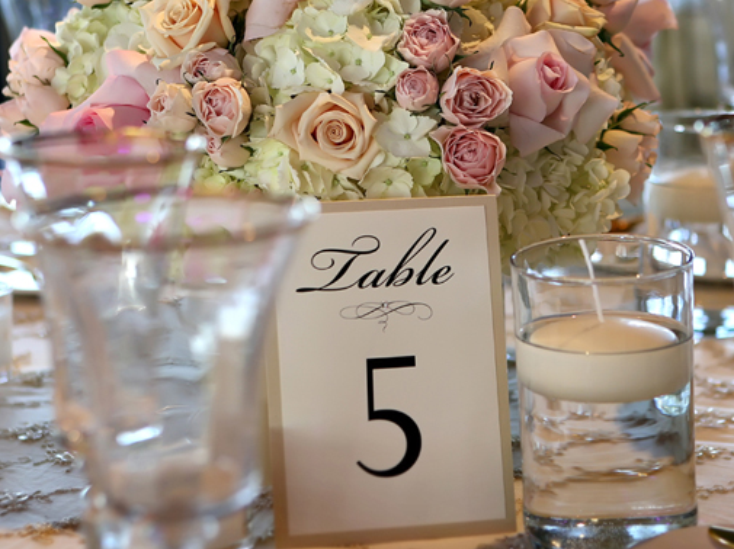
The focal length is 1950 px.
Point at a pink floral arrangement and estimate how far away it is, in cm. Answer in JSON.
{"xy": [362, 32], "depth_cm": 98.1}
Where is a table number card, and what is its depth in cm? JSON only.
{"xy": [391, 376], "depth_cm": 95.7}
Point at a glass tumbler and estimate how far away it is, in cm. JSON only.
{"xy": [603, 391], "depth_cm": 89.5}
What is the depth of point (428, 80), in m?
0.970
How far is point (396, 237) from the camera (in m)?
0.960
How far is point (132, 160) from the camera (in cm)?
81.0
